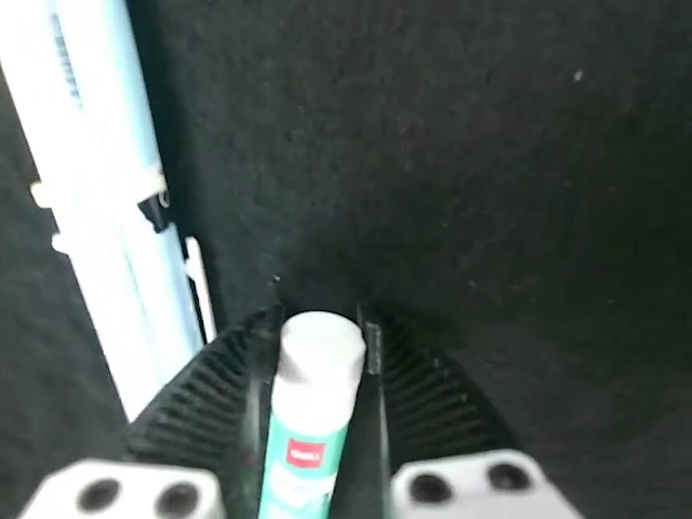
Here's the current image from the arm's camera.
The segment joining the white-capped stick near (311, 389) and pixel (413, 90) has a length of 2.7in.
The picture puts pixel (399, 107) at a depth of 3.9in.
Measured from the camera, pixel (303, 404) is 4.6in away.
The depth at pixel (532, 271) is 4.5in.
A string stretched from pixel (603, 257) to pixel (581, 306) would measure 0.5in.
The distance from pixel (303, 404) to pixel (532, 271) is 2.4in.
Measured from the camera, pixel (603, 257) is 4.4in away.
